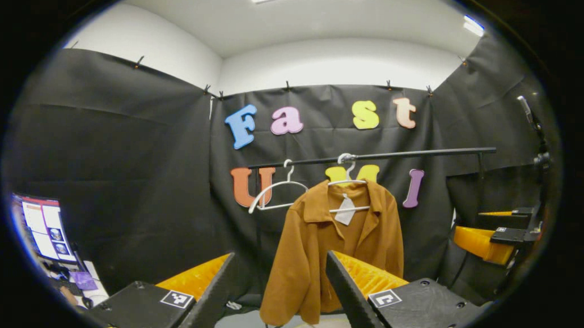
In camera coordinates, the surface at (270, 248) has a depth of 104.4 centimetres.
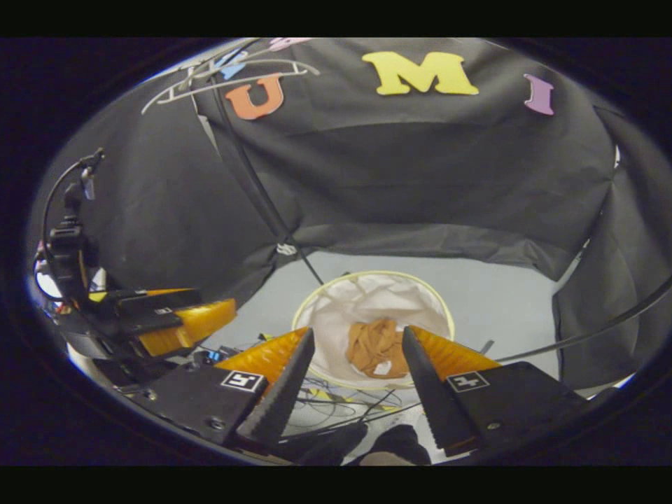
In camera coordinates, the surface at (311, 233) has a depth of 111.4 centimetres.
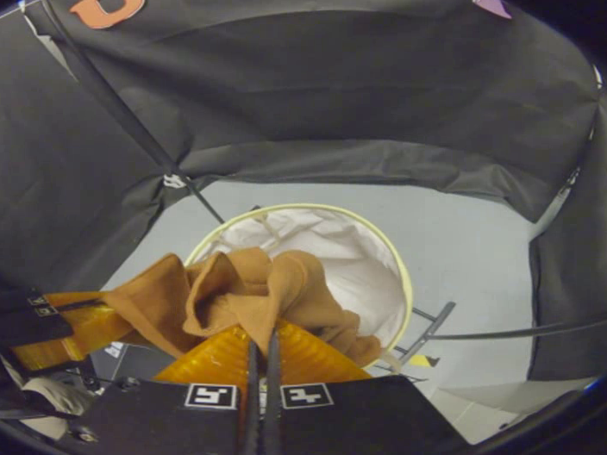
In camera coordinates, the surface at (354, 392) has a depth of 6.7 centimetres.
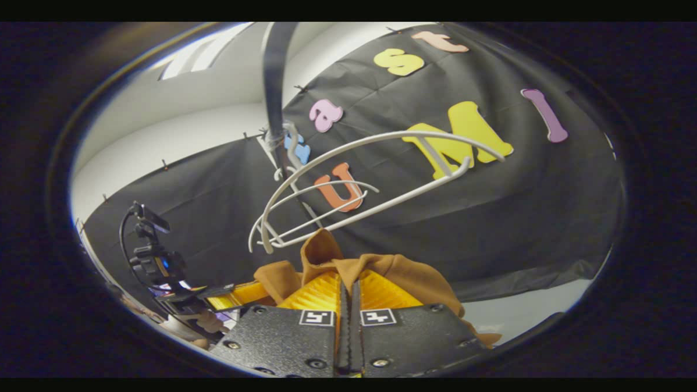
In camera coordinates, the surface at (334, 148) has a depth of 88.8 centimetres.
